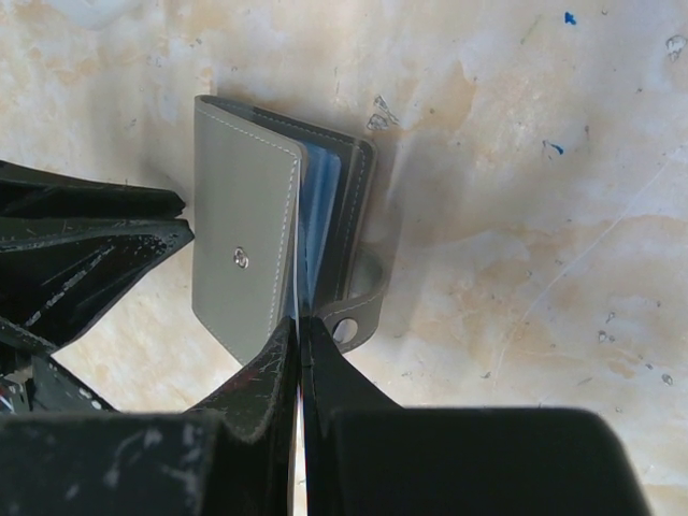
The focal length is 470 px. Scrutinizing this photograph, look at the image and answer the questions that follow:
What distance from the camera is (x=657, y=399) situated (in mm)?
149

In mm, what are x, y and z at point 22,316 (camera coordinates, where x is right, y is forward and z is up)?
(-132, 182, -24)

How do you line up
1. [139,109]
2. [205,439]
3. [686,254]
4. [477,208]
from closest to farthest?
[205,439] < [686,254] < [477,208] < [139,109]

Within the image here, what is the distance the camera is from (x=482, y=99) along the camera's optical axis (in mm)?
146

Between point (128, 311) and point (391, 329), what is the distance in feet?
0.62

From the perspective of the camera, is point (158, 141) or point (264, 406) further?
point (158, 141)

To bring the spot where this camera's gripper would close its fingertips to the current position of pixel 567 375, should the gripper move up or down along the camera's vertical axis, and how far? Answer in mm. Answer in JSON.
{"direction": "down", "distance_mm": 18}

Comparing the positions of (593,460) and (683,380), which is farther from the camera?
(683,380)

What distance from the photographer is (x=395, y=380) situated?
200mm

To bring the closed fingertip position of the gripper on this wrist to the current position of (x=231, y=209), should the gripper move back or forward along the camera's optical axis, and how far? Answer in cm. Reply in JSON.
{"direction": "forward", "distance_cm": 3.2}

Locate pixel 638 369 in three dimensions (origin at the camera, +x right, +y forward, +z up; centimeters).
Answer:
(9.1, 14.9, -3.5)

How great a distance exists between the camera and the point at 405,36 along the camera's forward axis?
151mm

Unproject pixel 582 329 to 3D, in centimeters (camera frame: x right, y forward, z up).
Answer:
(7.6, 15.3, -2.3)

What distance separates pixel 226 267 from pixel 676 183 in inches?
6.07

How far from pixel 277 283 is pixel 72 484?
0.14 meters

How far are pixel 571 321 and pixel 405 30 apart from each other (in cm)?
10.8

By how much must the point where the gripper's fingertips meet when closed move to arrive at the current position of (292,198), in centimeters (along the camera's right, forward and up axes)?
(-0.4, 0.5, 4.1)

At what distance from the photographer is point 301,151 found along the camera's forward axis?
0.15 m

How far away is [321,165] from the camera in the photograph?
0.499 ft

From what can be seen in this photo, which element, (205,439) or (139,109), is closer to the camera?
(205,439)

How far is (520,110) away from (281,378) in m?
0.11

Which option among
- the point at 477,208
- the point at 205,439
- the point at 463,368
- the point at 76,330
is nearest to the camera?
the point at 205,439

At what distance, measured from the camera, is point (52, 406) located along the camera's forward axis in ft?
1.34

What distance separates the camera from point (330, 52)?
0.17 metres

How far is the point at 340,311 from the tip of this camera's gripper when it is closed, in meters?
0.02

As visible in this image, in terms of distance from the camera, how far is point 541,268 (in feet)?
0.50
